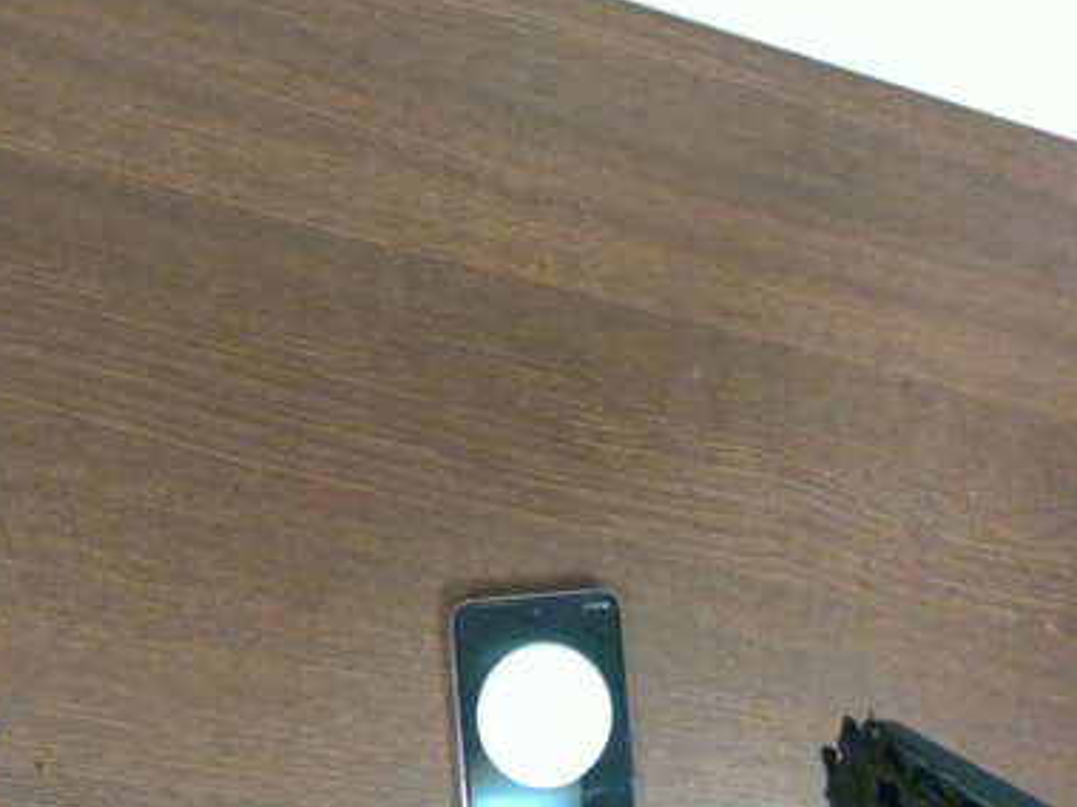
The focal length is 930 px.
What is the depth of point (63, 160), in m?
0.374
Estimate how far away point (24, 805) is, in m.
0.336
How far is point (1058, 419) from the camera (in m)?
0.445
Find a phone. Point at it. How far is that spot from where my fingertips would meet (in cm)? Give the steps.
Where the fingertips would meet: at (412, 762), depth ≈ 9.5 cm
Phone: at (538, 643), depth ≈ 37.4 cm
Ahead = object depth - fingertip depth = 37.4 - 9.5 = 27.9 cm
Right of the fingertips ≈ 4.8 cm
Down from the fingertips ≈ 5.0 cm
Straight-line distance = sqrt(ahead^2 + right^2 + down^2) = sqrt(27.9^2 + 4.8^2 + 5.0^2) = 28.7 cm
